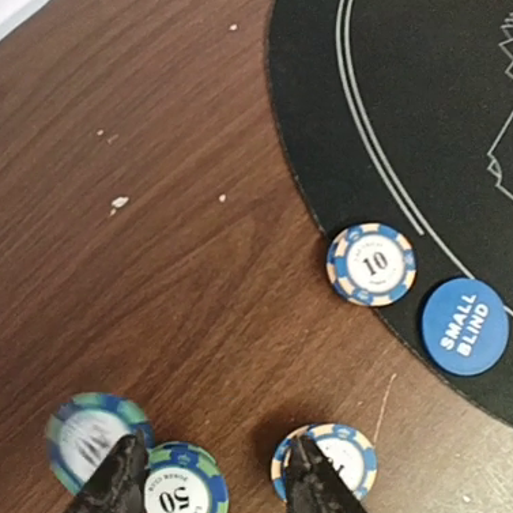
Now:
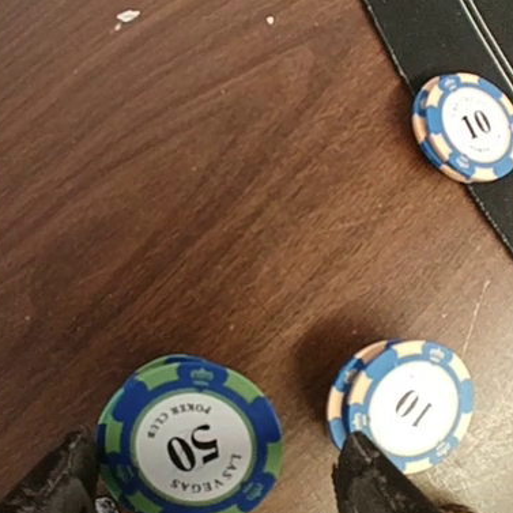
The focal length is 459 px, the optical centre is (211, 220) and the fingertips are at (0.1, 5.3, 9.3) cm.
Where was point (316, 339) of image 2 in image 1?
[266, 426]
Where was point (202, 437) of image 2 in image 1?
[180, 494]
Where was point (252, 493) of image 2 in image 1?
out of view
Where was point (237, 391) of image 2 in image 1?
[203, 470]
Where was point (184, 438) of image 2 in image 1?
[170, 493]
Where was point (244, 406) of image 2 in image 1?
[206, 479]
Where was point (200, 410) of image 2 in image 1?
[181, 478]
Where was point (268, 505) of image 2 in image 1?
out of view
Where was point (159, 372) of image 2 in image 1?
[160, 454]
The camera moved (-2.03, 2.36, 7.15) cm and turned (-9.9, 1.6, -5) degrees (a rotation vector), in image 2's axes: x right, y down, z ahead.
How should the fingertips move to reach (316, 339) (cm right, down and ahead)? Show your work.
Same point in image 1: (266, 426)
Lens distortion: significant, but it mostly cancels in the depth
Corrected for the turn = (266, 426) rotated by (9.9, -1.6, 5) degrees = (236, 340)
Disparity in x = 236 - 316 = -80 px
Pixels from centre = 236 - 211 = 25 px
Depth = (focal length · move right - pixels from centre · move ahead) / disparity = (459 · (-2.03) - 25 · 7.15) / (-80) = (-931.77 - 178.75) / (-80) = -1110.52 / (-80) = 13.9 cm
Right of the camera ≈ 3.3 cm
Down from the camera ≈ 3.7 cm
From the fingertips = (right, down, depth) - fingertips = (3.3, 3.7, 13.9) - (0.1, 5.3, 9.3) = (3.2, -1.6, 4.6) cm
Between the fingers? no
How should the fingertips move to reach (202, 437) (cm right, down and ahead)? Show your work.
Same point in image 1: (180, 494)
Lens distortion: too large to triangulate
Estimated depth ≈ 8.7 cm
Right of the camera ≈ -0.2 cm
Down from the camera ≈ 4.4 cm
From the fingertips = (right, down, depth) - fingertips = (-0.2, 4.4, 8.7) - (0.1, 5.3, 9.3) = (-0.3, -0.9, -0.6) cm
Between the fingers? maybe
